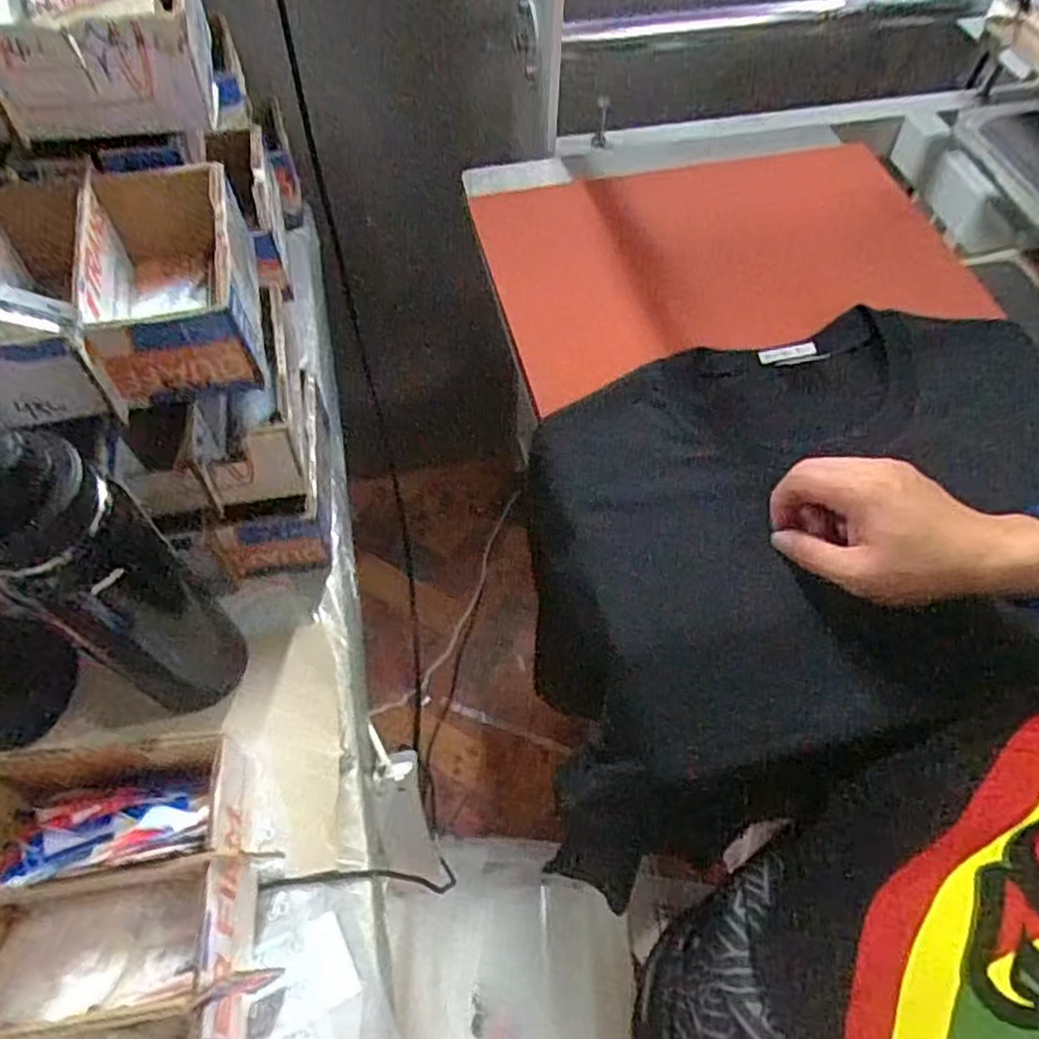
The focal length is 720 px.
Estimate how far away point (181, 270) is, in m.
0.460
